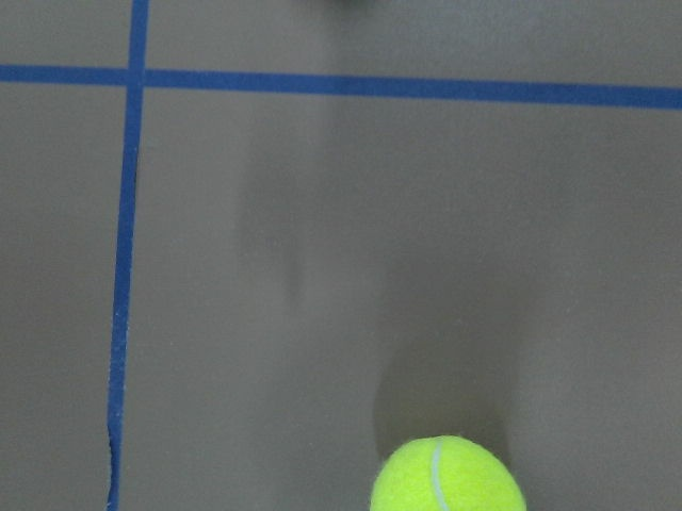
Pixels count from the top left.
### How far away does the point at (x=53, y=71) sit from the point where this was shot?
262 millimeters.

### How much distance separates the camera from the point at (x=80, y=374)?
275 millimeters.

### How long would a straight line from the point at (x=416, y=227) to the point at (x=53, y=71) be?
210 millimeters.

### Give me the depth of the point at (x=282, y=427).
264 millimeters.

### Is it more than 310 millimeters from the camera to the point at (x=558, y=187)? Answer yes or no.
No.

